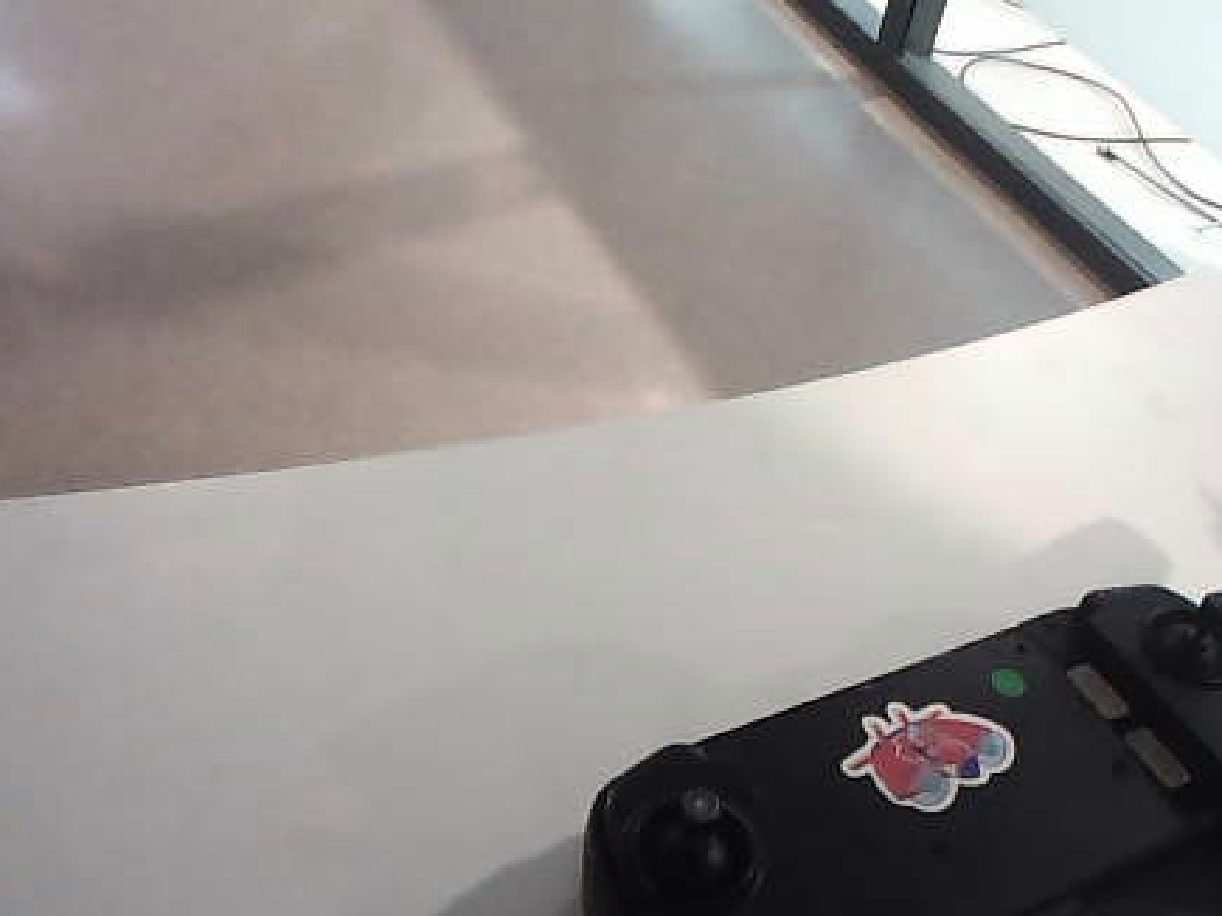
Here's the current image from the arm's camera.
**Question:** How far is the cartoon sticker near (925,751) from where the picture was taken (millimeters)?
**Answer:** 353mm

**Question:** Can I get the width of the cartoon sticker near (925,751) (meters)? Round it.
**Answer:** 0.04m

